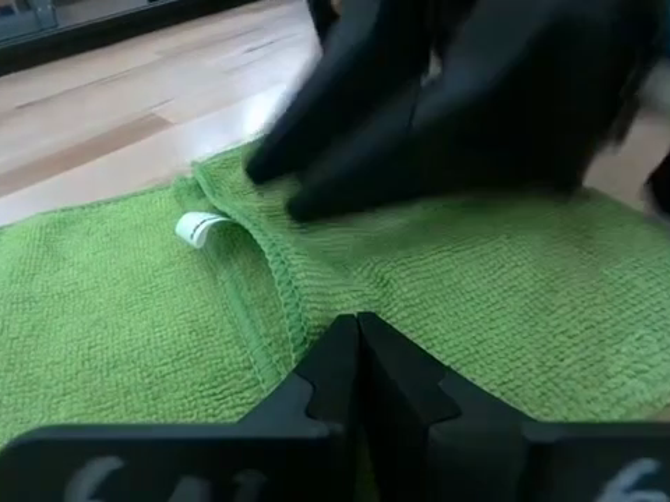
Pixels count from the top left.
Work out how far the small white tag at (197, 227) is from the camera's viewpoint. [centimetres] Format: JSON
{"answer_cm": 14.6}
Pixel (240, 233) or pixel (585, 332), which one's closer? Format: JSON
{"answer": "pixel (585, 332)"}
Pixel (546, 138) — depth in centimetres? Format: JSON
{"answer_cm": 12.8}
